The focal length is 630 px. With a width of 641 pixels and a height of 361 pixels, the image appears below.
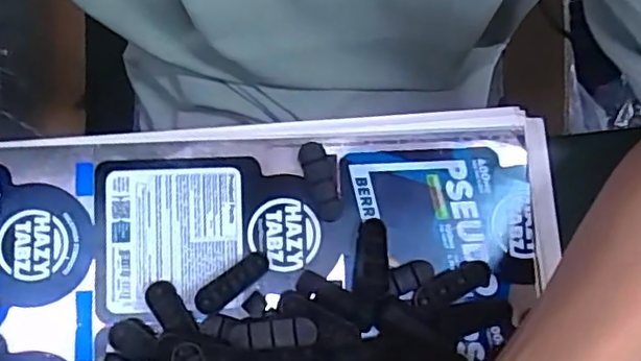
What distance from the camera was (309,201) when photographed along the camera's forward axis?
1.220 ft

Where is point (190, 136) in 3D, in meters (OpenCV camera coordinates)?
(-0.079, -0.027, 0.382)

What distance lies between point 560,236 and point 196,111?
0.31 m

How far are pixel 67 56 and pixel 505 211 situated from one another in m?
0.69

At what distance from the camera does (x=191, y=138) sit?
382 mm

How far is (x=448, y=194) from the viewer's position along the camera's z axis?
15.03 inches

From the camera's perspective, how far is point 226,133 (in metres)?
0.38

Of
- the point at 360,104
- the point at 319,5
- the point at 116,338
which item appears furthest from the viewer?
the point at 360,104

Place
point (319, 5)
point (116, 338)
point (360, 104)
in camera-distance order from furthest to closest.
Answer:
point (360, 104) > point (319, 5) > point (116, 338)

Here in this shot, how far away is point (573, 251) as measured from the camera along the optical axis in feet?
1.07

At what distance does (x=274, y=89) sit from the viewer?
517 millimetres

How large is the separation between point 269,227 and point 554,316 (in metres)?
0.17

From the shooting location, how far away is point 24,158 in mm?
371

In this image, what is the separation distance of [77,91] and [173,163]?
58.2 cm

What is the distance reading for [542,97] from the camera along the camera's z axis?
0.74m

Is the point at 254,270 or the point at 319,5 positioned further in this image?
the point at 319,5

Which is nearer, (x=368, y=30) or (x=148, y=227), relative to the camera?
(x=148, y=227)

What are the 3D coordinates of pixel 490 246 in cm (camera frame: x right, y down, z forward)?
(10.3, 4.0, 37.9)

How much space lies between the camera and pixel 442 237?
377mm

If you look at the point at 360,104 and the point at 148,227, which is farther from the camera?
the point at 360,104

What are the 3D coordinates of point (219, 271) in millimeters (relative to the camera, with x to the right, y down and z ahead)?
(-60, 54, 370)

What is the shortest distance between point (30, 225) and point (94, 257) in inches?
1.64

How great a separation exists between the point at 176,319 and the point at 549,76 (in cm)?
56.4
